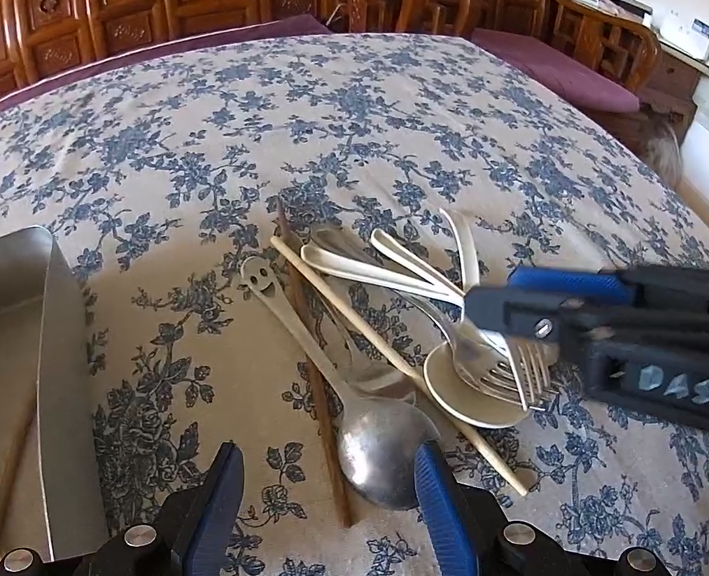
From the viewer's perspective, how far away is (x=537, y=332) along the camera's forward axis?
13.9 cm

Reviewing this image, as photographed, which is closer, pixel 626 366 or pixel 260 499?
pixel 626 366

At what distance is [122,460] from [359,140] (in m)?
0.310

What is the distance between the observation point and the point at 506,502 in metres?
0.169

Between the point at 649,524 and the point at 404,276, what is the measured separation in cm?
19.3

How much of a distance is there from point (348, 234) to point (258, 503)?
17.4cm

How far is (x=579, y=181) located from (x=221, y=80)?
412 millimetres

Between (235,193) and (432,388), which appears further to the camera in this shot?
(235,193)

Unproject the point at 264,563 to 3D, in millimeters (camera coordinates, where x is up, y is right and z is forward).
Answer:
(-109, -35, 144)

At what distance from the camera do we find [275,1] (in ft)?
3.466

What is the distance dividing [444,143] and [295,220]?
178mm

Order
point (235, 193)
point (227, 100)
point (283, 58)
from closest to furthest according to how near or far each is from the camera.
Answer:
point (235, 193), point (227, 100), point (283, 58)

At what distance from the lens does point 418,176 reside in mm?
333

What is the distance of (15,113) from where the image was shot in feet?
1.477

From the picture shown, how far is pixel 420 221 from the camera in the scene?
0.963 ft

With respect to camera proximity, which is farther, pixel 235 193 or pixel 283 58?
pixel 283 58

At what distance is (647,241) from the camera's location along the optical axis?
31.7 centimetres

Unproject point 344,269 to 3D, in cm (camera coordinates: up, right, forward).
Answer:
(1.0, -0.6, 24.5)

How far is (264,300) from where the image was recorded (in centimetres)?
23.1

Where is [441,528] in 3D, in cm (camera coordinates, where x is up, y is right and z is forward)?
(-5.2, 2.0, 8.3)

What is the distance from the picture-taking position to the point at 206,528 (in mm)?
77

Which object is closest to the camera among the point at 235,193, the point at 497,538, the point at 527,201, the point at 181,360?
the point at 497,538

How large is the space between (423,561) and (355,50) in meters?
0.624
